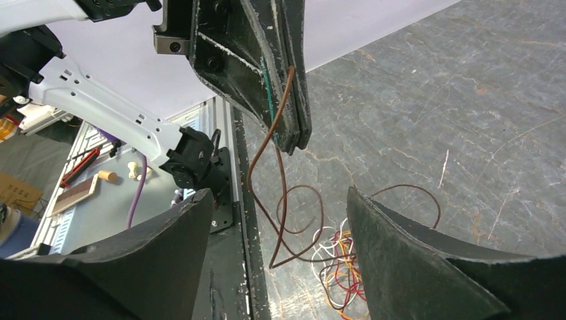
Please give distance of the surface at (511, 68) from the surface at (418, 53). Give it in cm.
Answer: 16 cm
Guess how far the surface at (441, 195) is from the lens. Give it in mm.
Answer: 412 mm
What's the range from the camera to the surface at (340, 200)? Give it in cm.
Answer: 47 cm
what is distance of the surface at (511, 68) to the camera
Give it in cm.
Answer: 49 cm
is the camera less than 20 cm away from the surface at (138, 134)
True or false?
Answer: False
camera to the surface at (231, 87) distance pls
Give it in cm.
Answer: 16 cm
